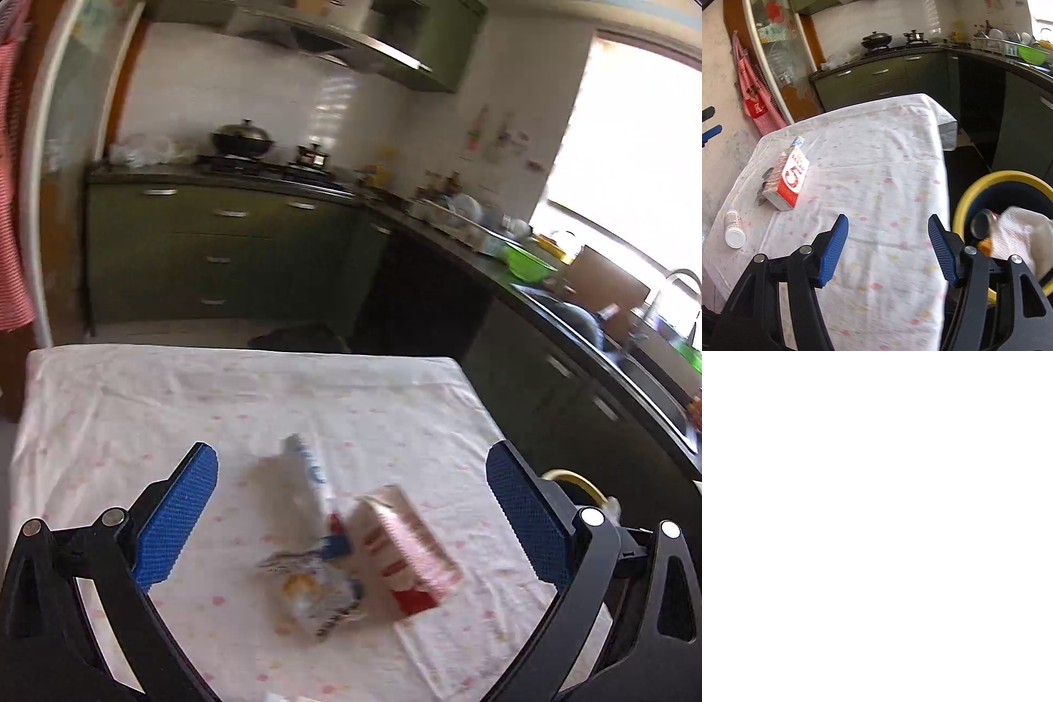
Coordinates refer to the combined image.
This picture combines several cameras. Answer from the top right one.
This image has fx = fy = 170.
Let me know the depth of pixel (892, 110). ~37.7 cm
What's the depth to pixel (883, 303)? ~12.5 cm
Is the table at pixel (878, 167) at less than 20 cm from the camera? (Y/N) N
Next, the distance between the table at pixel (878, 167) and pixel (833, 123). ~25.1 cm
